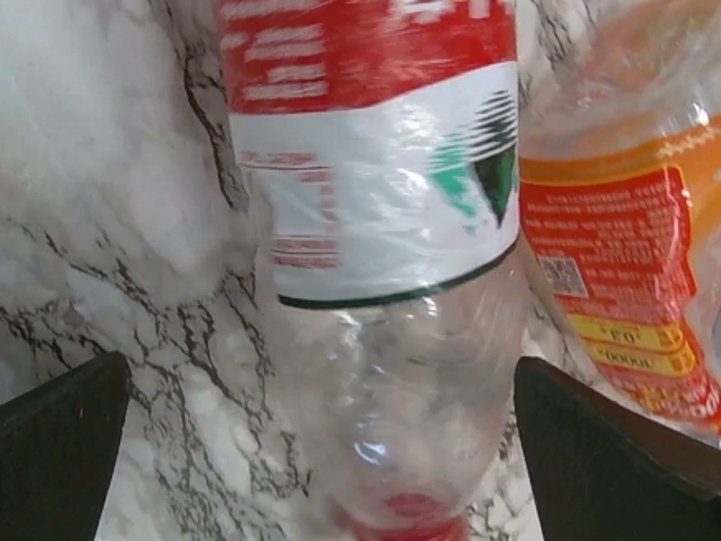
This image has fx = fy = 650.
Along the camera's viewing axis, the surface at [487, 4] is 122 mm out.
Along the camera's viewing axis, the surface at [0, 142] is 133 mm out.
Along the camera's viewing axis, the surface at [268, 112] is 121 mm out.
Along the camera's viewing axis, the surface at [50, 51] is 136 mm out.
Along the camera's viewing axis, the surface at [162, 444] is 161 mm out.
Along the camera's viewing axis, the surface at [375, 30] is 114 mm out.
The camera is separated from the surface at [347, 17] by 113 mm.
